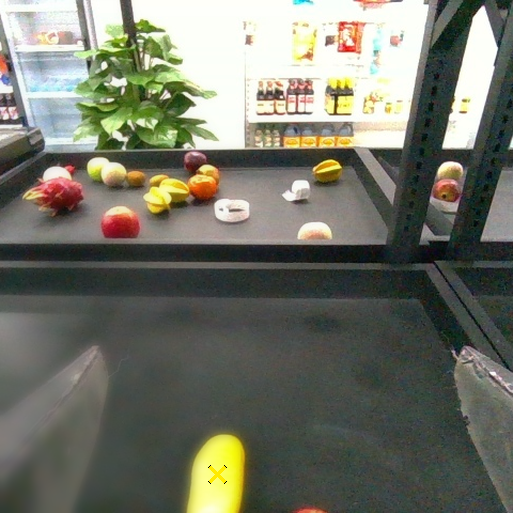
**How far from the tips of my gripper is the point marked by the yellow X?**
Approximately 441 mm.

